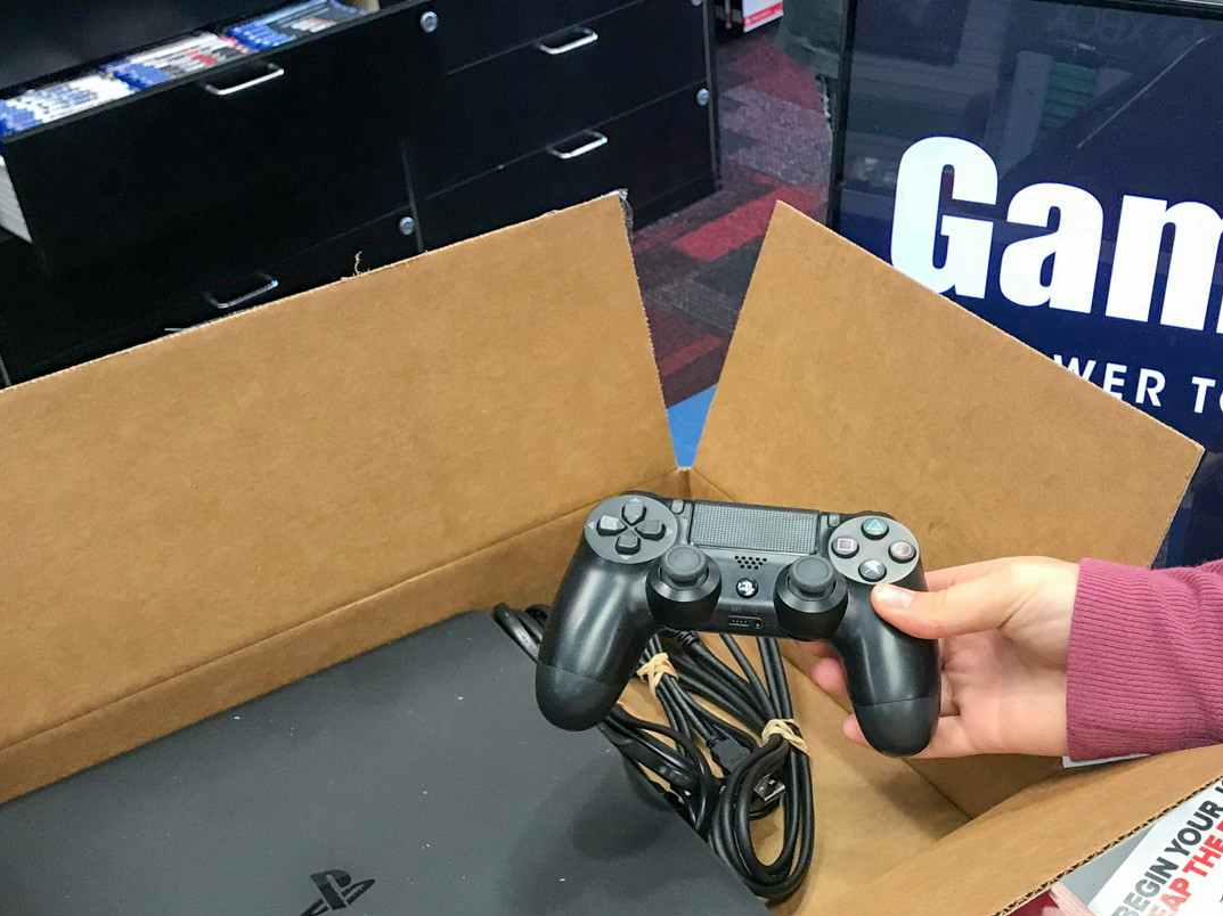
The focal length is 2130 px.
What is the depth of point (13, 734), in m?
0.85
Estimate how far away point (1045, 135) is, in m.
0.98
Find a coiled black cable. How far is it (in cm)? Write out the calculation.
Position in the image: (714, 746)
Edge pixels: (500, 603), (808, 869)
Apparent size = √((808 − 500)² + (869 − 603)²) = 407 px
Actual size ≈ 17.0 cm
Distance = focal length × actual size ÷ apparent size = 2130 × 17.0 ÷ 407 = 89.0 cm
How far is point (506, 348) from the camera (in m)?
0.90
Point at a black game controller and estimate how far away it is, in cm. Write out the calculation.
Position in the image: (739, 597)
Edge pixels: (562, 589), (936, 646)
Apparent size = √((936 − 562)² + (646 − 589)²) = 378 px
Actual size ≈ 14.6 cm
Distance = focal length × actual size ÷ apparent size = 2130 × 14.6 ÷ 378 = 82.3 cm
